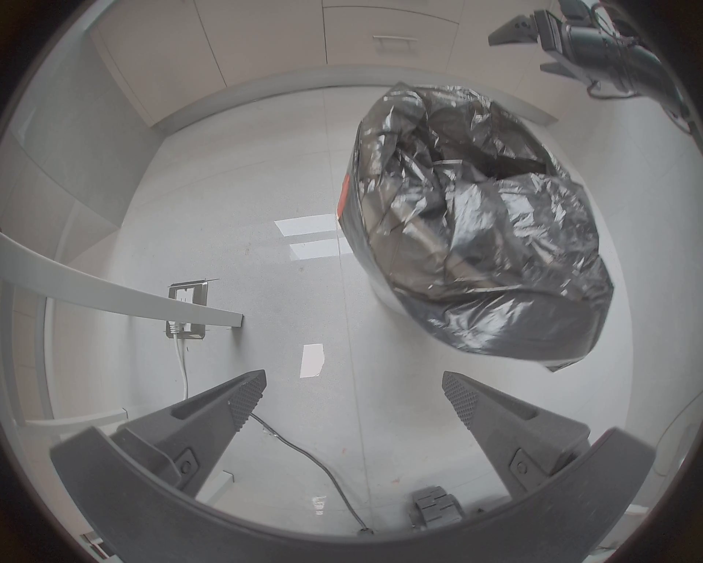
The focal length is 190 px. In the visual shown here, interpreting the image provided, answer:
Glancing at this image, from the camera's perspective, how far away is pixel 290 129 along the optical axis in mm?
464

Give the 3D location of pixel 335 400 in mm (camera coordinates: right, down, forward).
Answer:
(-26, 196, 282)

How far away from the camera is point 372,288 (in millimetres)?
336

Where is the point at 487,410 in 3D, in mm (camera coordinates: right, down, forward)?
(52, 49, 54)

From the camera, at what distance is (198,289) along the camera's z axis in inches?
13.01

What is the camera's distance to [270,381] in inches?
11.36

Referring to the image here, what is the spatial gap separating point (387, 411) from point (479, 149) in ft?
1.232

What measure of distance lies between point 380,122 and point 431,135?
57 millimetres

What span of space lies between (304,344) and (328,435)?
0.540ft

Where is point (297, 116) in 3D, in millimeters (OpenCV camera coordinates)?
(-174, -542, 486)

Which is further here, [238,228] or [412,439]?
[238,228]

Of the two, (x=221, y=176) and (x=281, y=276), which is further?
(x=221, y=176)

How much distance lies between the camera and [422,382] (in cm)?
29.0

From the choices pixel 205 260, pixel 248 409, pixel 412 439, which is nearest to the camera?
pixel 248 409

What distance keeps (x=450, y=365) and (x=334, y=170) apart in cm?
47.8

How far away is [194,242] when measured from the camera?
14.17 inches

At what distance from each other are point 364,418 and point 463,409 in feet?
0.870

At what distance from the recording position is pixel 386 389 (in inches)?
11.32

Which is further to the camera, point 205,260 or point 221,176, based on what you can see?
point 221,176

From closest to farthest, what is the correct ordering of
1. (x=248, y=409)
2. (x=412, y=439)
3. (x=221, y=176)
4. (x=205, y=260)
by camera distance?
(x=248, y=409) → (x=412, y=439) → (x=205, y=260) → (x=221, y=176)

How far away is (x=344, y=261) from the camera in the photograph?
34.7cm

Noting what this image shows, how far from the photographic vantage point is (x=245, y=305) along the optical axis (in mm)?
324

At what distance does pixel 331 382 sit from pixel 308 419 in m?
0.078
